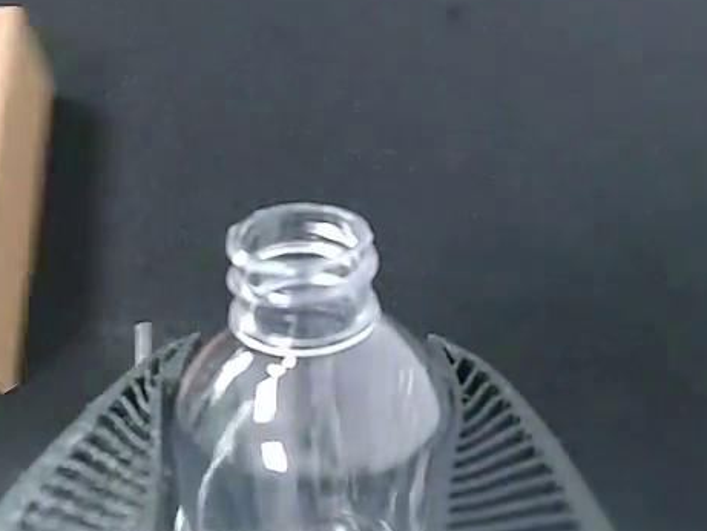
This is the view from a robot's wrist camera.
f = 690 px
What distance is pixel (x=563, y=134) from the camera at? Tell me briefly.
Pixel (x=563, y=134) is at a depth of 34.3cm.
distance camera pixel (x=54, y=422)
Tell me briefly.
The depth of pixel (x=54, y=422) is 27.3cm.
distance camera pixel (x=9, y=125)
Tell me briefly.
The camera is separated from pixel (x=9, y=125) by 29.1cm.
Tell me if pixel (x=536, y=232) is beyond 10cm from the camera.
Yes
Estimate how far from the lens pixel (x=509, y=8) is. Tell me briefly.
In this image, the depth of pixel (x=509, y=8) is roughly 37.6cm.
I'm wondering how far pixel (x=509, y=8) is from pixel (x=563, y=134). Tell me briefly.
Measured point to point, pixel (x=563, y=134) and pixel (x=509, y=8) are 8.3cm apart.
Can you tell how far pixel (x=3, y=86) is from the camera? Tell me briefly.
Pixel (x=3, y=86) sits 28.6cm from the camera.
